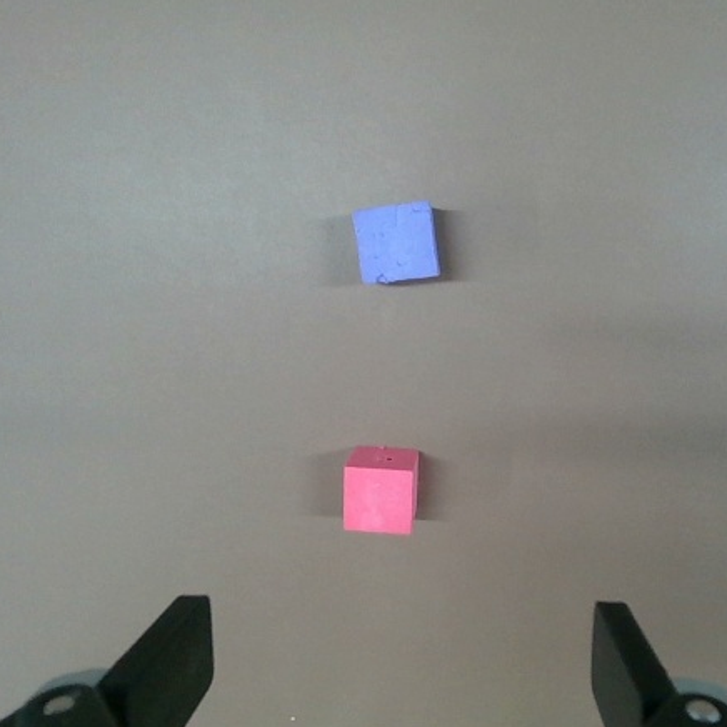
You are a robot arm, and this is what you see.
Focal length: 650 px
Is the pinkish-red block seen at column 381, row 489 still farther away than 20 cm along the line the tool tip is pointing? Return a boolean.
True

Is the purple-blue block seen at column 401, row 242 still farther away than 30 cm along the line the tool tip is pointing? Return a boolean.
True

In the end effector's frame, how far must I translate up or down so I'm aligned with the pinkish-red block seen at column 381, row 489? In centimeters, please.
Down: 5.4 cm

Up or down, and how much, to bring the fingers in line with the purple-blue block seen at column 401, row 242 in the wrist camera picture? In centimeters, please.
Up: 15.1 cm

